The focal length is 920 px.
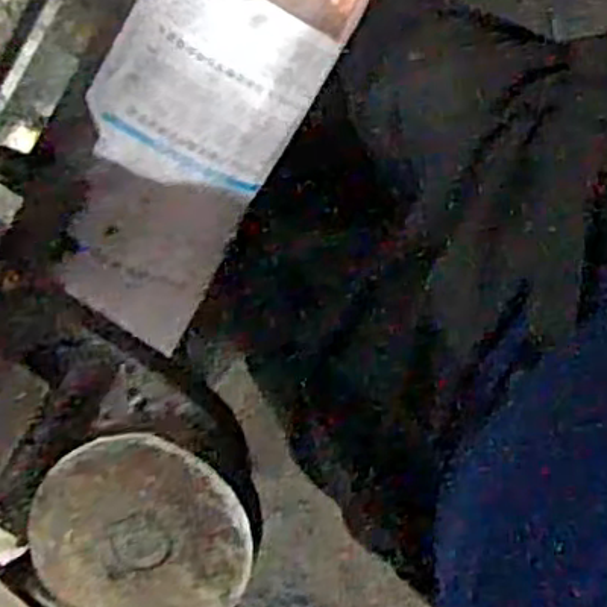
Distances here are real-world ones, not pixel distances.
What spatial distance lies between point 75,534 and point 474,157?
0.29 metres

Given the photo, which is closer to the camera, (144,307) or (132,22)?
(132,22)

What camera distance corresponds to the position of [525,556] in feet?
1.55

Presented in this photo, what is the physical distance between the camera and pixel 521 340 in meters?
0.51

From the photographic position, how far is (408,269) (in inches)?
22.24

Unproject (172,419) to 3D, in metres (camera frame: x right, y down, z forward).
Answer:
(-0.059, 0.053, 0.458)

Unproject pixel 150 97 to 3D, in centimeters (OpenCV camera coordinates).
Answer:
(-8.6, -12.0, 54.0)

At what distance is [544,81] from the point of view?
1.716ft

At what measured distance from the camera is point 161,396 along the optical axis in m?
0.46

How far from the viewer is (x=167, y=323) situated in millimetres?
611

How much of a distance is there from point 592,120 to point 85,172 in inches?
11.79

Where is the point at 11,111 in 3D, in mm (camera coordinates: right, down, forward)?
(-137, -93, 459)

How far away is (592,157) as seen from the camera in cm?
50.3

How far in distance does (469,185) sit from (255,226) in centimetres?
14.6

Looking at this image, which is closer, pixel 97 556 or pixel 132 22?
pixel 97 556

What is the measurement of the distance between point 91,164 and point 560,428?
31.1cm

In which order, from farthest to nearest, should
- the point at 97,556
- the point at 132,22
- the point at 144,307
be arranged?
the point at 144,307 > the point at 132,22 > the point at 97,556

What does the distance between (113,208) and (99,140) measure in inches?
1.80

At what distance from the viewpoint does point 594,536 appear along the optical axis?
46.2 cm

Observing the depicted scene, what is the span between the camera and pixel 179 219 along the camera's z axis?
0.60 m

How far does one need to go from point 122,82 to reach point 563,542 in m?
0.35

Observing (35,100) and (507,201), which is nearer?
(35,100)

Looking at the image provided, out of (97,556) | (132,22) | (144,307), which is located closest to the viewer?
(97,556)
